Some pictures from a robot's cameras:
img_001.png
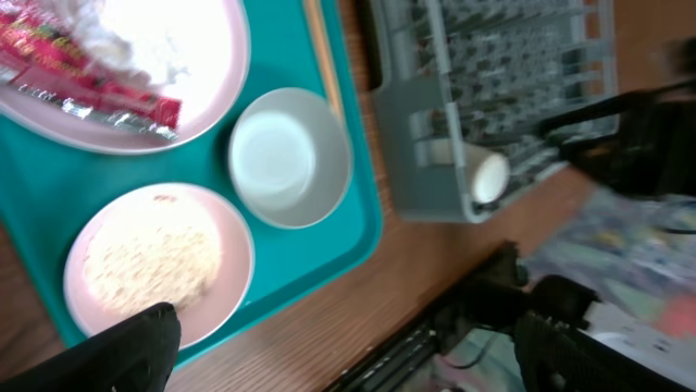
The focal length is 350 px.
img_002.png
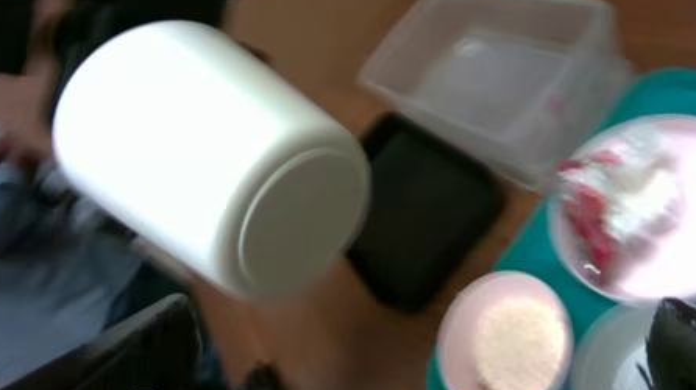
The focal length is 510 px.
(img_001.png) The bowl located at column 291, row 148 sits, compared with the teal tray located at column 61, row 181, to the right in the photo.
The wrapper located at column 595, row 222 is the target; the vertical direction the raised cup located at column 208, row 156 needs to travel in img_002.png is down.
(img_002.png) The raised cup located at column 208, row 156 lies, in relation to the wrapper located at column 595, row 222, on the left side of it in the image.
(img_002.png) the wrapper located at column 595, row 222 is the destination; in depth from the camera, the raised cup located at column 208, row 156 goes farther
